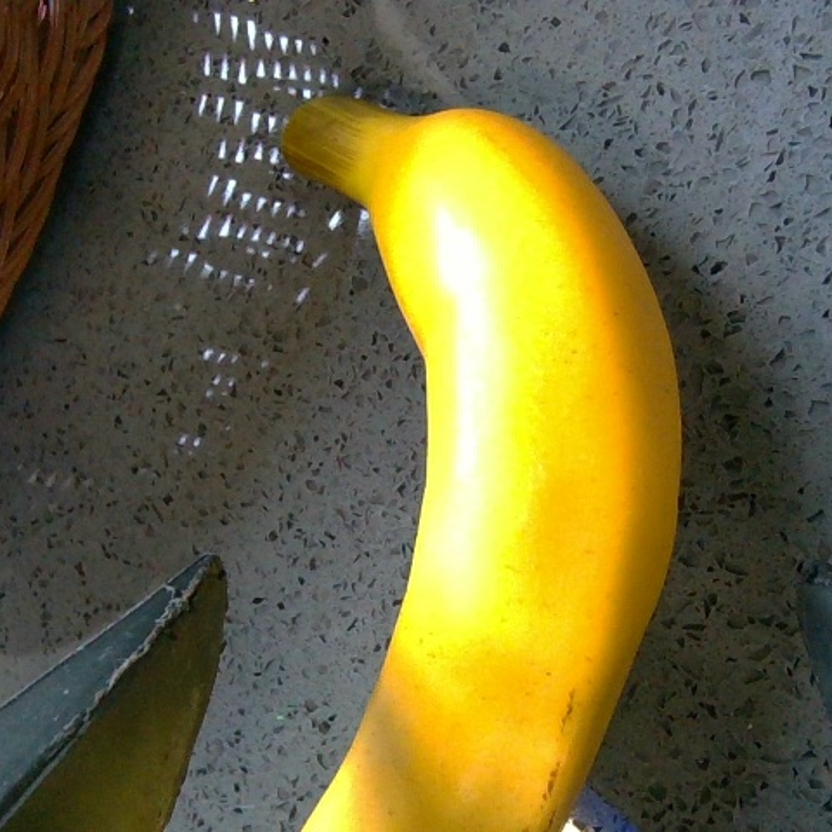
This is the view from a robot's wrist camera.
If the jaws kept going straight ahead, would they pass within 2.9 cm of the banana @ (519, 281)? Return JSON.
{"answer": false}
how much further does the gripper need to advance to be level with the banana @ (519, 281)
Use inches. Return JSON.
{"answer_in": 0.6}
